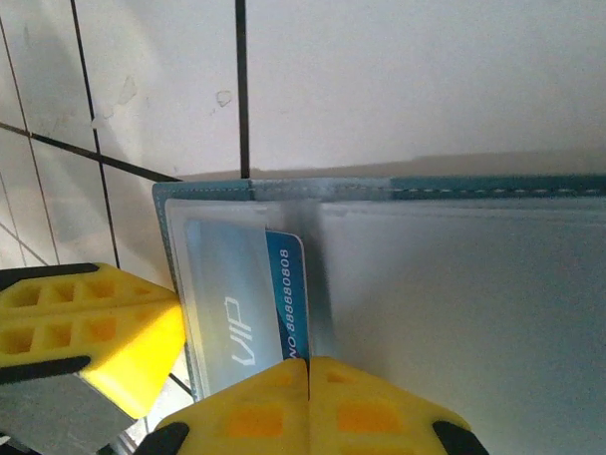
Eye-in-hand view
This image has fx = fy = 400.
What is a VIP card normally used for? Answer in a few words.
Getting member perks or discounts.
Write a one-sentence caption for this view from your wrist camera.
Yellow gripper fingers reach toward a blue VIP card tucked in a clear sleeve on a white surface with dark lines.
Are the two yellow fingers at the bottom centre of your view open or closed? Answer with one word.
Closed
please estimate depth for the credit card at pixel (290, 291)
A rough figure will do.
Depth: 97mm.
